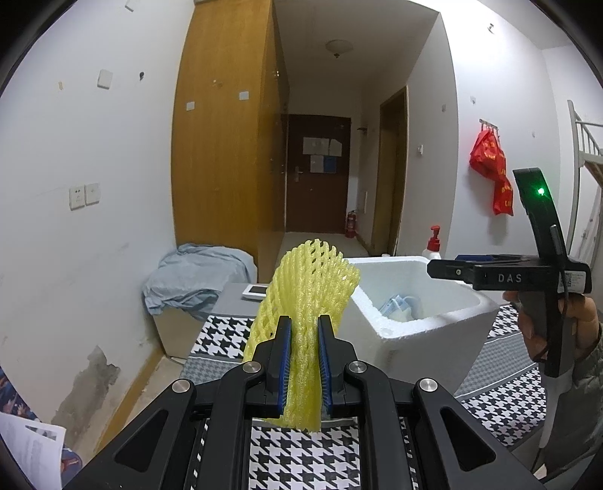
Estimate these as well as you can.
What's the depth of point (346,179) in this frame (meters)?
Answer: 3.755 m
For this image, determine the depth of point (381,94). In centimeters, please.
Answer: 231.9 cm
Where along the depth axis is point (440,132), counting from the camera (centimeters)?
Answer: 130.4 cm
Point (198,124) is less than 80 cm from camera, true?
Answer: Nope
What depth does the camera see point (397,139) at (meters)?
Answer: 2.340 m
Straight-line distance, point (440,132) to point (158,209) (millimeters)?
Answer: 2006 mm
